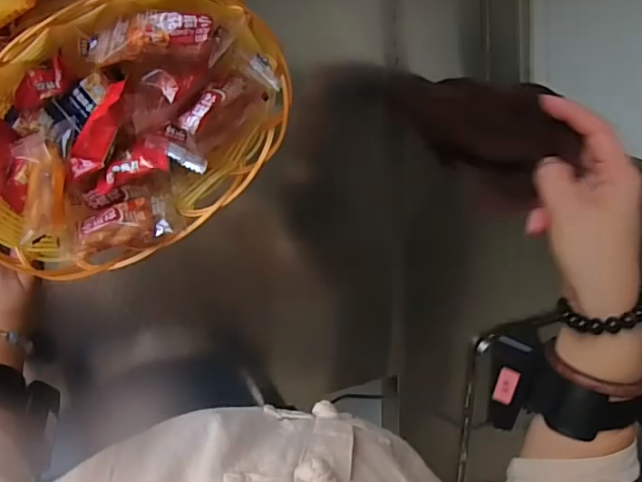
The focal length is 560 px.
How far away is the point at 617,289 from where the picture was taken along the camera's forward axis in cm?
27.6

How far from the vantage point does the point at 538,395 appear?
325mm

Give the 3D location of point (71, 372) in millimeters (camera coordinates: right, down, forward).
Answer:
(-261, 125, 528)

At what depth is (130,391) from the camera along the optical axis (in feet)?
1.794

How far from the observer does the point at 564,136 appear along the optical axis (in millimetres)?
309

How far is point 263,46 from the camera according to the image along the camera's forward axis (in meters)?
0.298

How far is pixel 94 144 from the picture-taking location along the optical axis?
0.891 feet

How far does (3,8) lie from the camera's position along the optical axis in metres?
0.221

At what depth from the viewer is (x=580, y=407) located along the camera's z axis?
0.300 m

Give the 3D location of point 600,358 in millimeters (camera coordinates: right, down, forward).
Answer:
(159, 61, 283)

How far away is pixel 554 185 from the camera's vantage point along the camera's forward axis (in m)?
0.297
